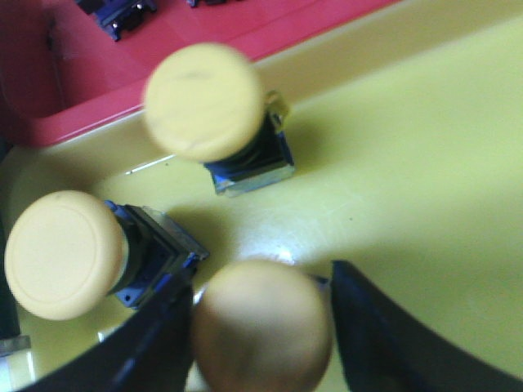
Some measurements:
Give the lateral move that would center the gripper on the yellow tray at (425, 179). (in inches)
right: 2.7 in

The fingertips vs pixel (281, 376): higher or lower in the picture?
higher

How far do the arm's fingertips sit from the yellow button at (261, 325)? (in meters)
0.024 m

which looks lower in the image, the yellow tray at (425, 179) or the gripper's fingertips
the gripper's fingertips

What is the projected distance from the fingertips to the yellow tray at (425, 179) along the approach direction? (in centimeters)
7.0 cm

